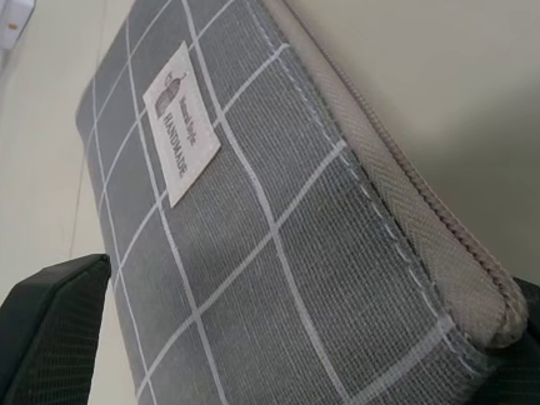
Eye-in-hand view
Input: How far into the scene is point [5, 308], counting from the camera? Measure in cm. Digits only.
Output: 6.7
Input: Estimate the camera's range to point [504, 38]. Measure in cm. Digits only.
Output: 9.9
Input: Is point [428, 403] or is point [268, 130] the farther one from the camera?
Output: point [268, 130]
Input: depth from camera for point [175, 190]
Measure in cm. Digits only.
Output: 14.2
